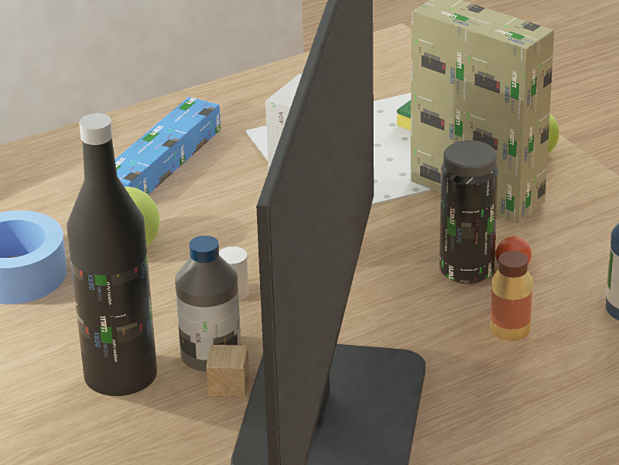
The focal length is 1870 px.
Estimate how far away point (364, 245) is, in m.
2.121
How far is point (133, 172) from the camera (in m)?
2.192
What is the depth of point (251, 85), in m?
2.436
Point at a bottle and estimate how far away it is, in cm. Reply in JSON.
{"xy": [110, 272], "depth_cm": 182.0}
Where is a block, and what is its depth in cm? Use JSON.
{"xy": [227, 370], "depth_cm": 187.9}
